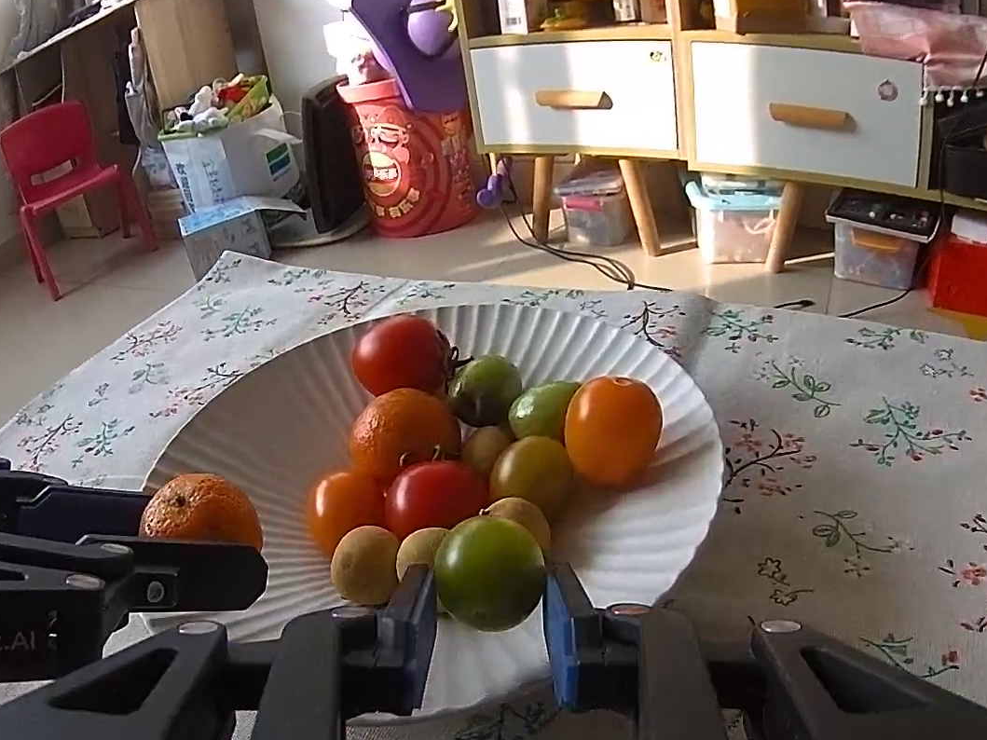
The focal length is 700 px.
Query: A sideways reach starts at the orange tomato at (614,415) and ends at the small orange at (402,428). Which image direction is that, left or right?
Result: Left.
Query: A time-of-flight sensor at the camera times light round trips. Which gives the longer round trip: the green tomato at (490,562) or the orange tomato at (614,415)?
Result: The orange tomato.
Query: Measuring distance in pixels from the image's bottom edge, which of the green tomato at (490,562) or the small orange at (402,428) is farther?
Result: The small orange.
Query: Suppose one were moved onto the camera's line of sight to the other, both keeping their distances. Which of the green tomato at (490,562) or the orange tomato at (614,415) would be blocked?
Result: The orange tomato.
